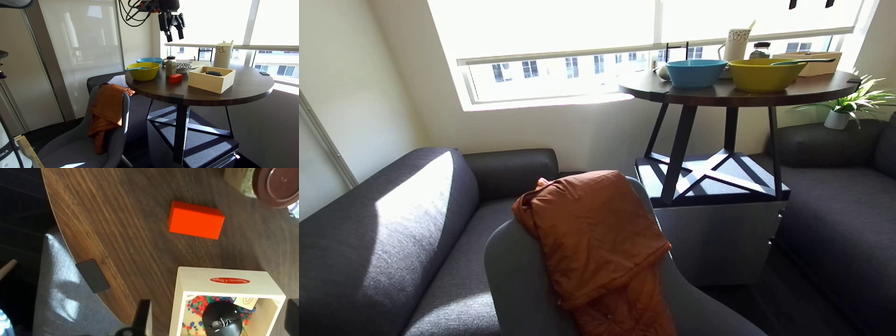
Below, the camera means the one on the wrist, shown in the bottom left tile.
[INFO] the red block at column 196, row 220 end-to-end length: 6 cm
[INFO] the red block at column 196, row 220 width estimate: 4 cm
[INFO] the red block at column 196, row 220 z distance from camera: 28 cm
